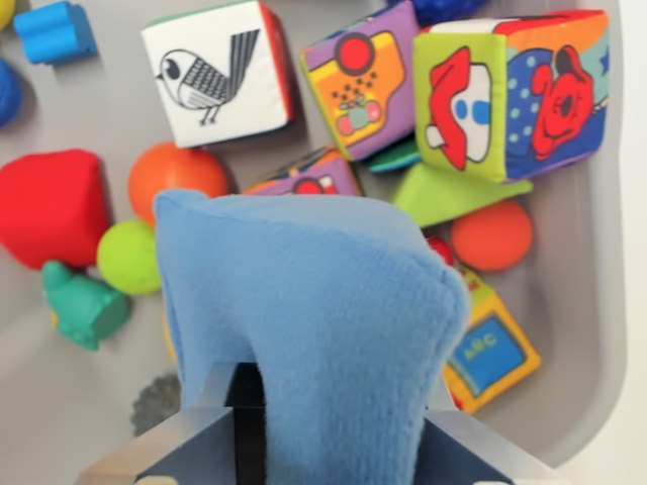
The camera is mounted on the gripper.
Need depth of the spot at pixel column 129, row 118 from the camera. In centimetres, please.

Around 41.5 cm.

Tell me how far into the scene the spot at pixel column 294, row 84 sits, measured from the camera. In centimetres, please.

It's roughly 41.2 cm from the lens.

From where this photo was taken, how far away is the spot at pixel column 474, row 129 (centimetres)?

27.9 cm or so.

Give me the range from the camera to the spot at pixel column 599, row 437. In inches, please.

Approximately 20.0 in.

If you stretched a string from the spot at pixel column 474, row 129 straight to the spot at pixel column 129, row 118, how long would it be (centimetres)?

They're about 27.8 cm apart.

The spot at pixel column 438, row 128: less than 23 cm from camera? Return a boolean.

false

